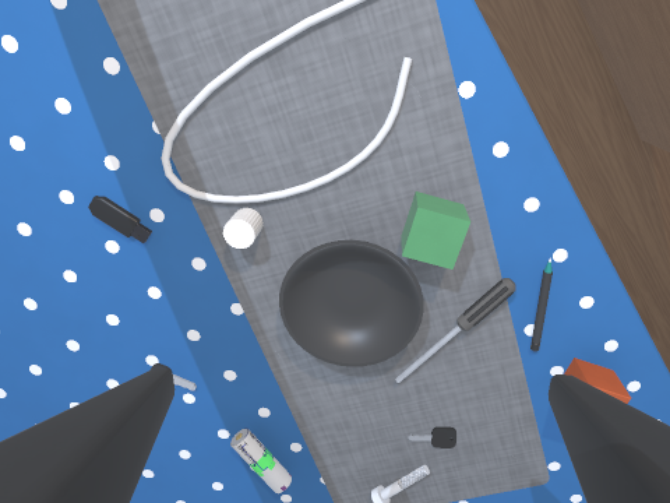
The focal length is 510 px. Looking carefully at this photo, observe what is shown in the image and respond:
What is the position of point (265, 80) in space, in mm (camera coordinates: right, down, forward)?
(-48, -121, 363)

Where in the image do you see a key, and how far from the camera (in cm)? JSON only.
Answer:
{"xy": [438, 438], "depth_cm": 47.3}

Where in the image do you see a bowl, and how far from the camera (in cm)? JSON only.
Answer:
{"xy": [351, 303], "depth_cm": 42.4}

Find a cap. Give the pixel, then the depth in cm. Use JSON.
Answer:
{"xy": [243, 228], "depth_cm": 38.2}

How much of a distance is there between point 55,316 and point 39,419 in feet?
0.412

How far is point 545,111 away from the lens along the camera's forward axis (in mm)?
1200

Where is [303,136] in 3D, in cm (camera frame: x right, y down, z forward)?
(-2.2, -8.5, 37.6)

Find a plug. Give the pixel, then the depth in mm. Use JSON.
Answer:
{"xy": [119, 218], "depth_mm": 412}

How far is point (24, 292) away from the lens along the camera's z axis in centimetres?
45.8

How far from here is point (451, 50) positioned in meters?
0.342

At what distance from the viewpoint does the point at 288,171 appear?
1.273 feet

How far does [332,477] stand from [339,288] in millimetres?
215

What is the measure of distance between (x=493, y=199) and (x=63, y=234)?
0.346m

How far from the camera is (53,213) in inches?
16.71

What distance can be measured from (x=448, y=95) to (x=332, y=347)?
0.218m

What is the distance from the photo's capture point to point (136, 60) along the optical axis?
1.208 ft

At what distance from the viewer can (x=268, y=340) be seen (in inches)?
17.78

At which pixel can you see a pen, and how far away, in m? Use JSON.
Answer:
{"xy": [542, 306], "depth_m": 0.404}

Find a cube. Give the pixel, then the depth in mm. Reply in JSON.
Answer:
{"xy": [434, 231], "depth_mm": 354}

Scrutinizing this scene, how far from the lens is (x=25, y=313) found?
467 mm
